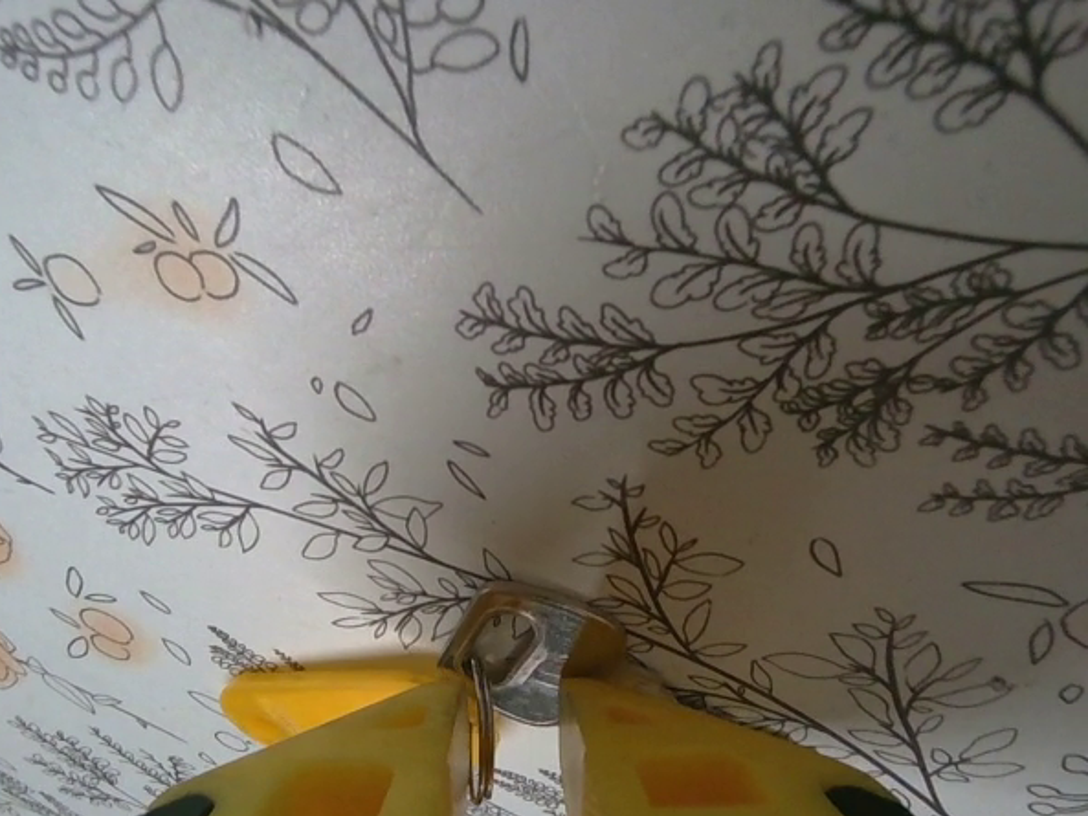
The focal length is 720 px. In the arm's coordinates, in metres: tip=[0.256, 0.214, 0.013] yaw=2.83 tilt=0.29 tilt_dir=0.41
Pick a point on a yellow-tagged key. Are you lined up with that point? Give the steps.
Yellow-tagged key: pixel (529, 657)
Spot straight below the gripper: (521, 686)
Offset right in the image: about 0.001 m
Offset up in the image: about 0.007 m
Image right, in the arm's axes = (cos(yaw), sin(yaw)) = (cos(2.83), sin(2.83)) = (-0.952, 0.307)
Image up, in the arm's axes = (-sin(yaw), cos(yaw)) = (-0.307, -0.952)
Move = offset right * image right + offset up * image up = 0.001 * (-0.952, 0.307) + 0.007 * (-0.307, -0.952) = (-0.003, -0.006) m
Goal = tip + move = (0.256, 0.214) + (-0.003, -0.006) = (0.253, 0.208) m
Length of the move = sqrt((-0.003)^2 + (-0.006)^2) = 0.007 m
Lined up (within 0.02 m)? 0.007 < 0.02, so yes
